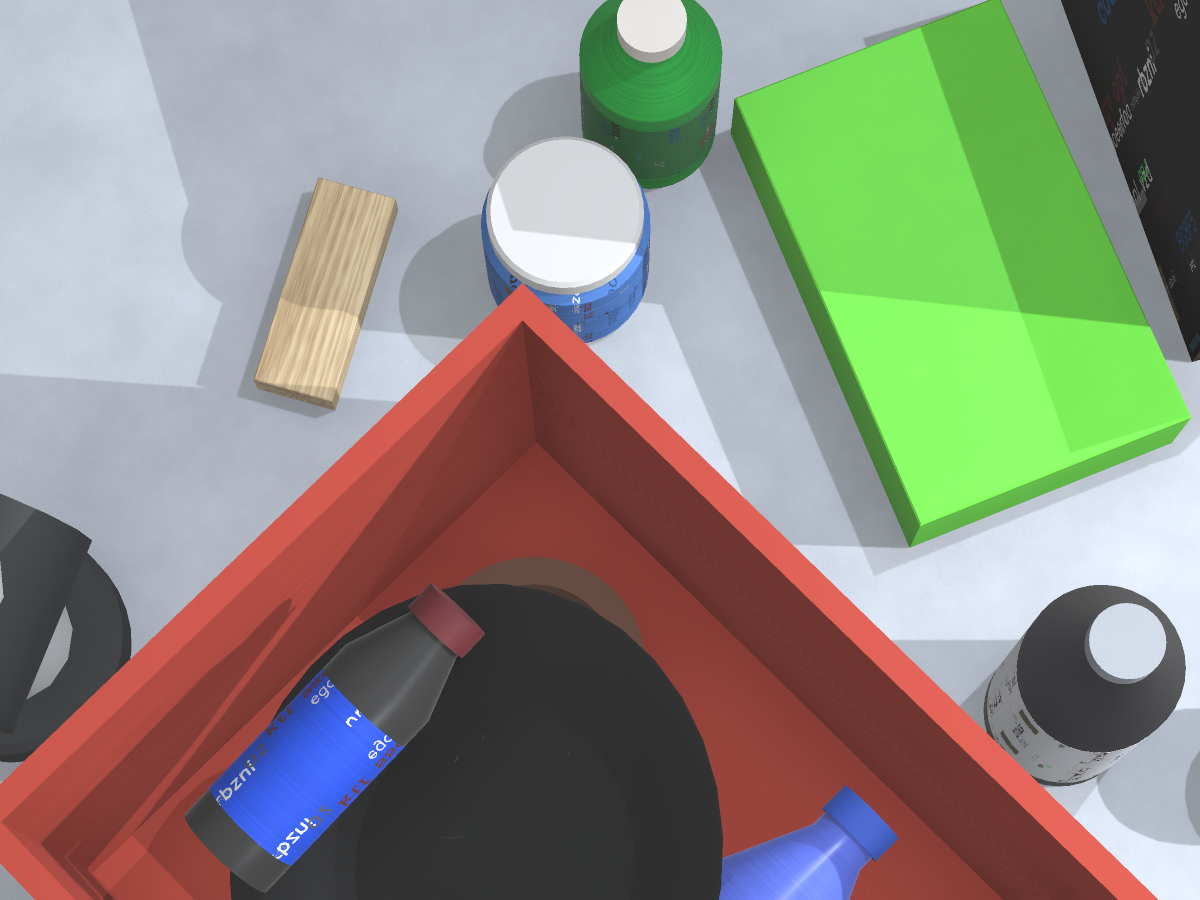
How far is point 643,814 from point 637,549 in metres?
0.224

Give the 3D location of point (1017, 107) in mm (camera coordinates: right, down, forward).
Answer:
(190, -155, 1441)

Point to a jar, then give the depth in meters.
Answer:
(569, 233), 1.384 meters

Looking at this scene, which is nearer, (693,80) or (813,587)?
(813,587)

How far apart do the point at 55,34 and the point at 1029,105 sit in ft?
1.509

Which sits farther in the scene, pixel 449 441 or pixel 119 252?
pixel 119 252

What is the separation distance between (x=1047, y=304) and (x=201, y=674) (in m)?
0.417

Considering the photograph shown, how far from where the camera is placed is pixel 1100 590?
1.296 metres

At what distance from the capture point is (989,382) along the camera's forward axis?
1.413 m

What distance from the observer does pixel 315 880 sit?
51.23 inches

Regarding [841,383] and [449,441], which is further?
[841,383]

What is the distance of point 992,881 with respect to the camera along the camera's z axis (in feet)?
4.582

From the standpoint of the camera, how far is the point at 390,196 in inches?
58.61

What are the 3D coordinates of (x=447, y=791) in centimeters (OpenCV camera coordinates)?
(-6.2, 13.9, 128.9)

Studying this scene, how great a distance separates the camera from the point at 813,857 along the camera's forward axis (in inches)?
49.25

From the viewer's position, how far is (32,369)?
1.471 m

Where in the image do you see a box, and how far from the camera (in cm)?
(956, 271), 142.4 cm

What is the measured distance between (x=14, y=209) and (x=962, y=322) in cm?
44.5

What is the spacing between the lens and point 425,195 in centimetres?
148.9
